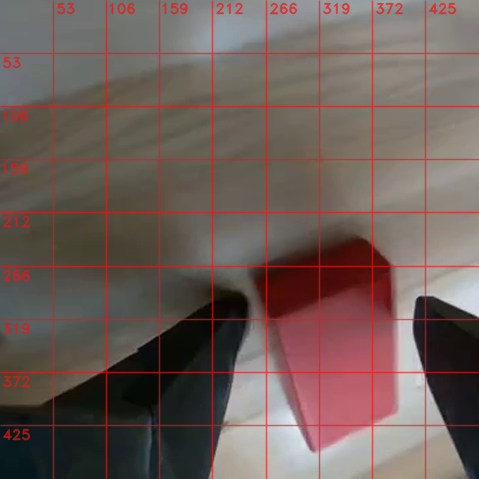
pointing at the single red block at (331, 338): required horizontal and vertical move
Left: 0 millimetres, down: 4 millimetres.
